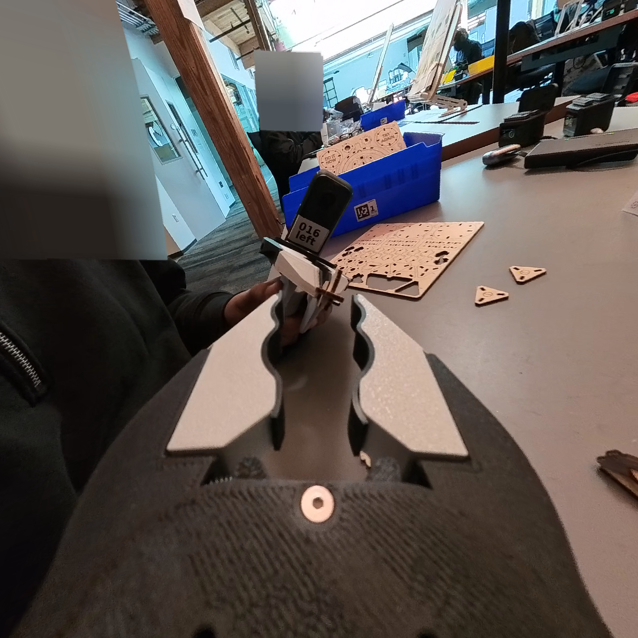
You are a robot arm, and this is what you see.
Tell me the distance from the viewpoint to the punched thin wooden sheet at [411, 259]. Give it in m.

0.357 meters

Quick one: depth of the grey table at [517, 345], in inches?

8.2 inches

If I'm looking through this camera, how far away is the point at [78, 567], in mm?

45 millimeters

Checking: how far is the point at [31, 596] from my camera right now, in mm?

140 millimeters

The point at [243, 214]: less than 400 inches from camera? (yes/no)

yes

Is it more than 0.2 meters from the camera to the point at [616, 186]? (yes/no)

yes

